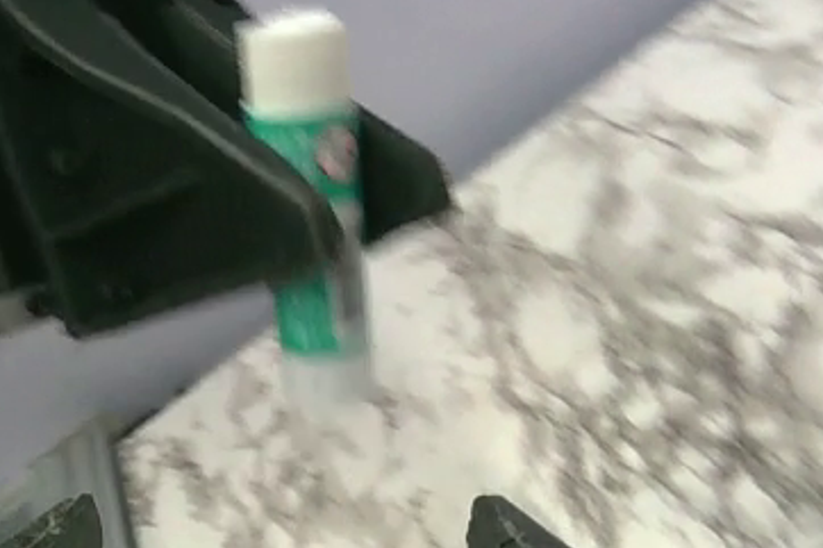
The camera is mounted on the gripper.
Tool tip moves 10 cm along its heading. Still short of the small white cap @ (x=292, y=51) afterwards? No
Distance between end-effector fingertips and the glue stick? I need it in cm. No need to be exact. The fingertips are 7 cm from the glue stick.
